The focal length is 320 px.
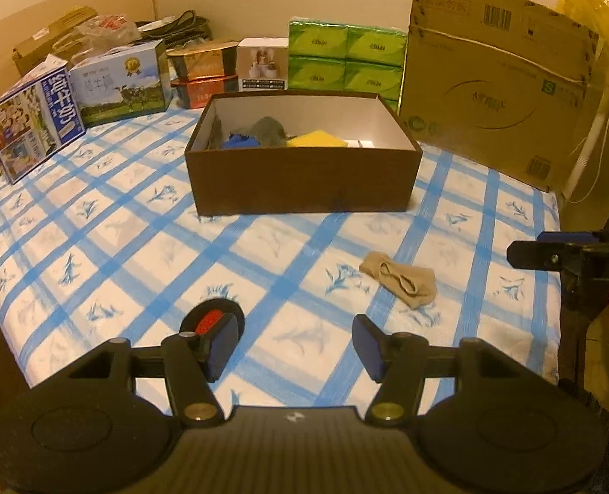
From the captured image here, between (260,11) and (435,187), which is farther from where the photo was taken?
(260,11)

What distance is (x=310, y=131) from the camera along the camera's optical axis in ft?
2.11

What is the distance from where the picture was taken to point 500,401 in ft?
0.19

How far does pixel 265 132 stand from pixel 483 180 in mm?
454

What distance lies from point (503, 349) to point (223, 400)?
34.4 cm

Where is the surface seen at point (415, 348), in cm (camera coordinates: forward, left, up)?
(9.5, -3.6, -3.3)

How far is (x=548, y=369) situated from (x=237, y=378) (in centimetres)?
39.8

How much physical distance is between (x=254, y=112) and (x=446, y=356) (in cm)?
61.7

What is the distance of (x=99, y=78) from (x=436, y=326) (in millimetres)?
972

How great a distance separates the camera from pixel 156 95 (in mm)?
751

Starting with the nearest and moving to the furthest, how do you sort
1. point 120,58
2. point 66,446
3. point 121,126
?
point 66,446, point 120,58, point 121,126

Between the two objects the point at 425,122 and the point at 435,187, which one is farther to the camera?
the point at 425,122

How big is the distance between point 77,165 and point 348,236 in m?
0.65

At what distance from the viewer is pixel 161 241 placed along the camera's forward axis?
44.7cm

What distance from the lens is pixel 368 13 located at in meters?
0.97

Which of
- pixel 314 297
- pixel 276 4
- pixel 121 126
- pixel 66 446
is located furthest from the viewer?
pixel 276 4

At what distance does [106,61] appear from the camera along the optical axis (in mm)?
635

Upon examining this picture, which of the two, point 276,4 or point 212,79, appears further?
point 276,4

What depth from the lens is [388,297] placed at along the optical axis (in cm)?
39.5

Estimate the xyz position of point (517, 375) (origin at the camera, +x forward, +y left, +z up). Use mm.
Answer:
(69, -60, -36)

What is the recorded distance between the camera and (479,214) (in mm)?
518

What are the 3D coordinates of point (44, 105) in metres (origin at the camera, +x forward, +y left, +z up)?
(0.566, 0.679, 0.371)

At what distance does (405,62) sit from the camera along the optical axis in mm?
587
